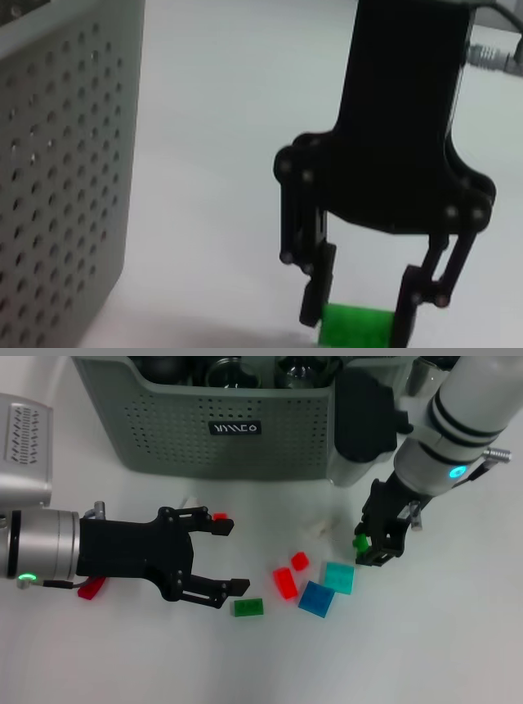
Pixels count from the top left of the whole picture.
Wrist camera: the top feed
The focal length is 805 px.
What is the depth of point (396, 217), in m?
0.29
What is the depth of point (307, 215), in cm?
30.7
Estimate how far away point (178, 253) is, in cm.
39.8
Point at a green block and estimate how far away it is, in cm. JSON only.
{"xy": [354, 327], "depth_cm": 34.2}
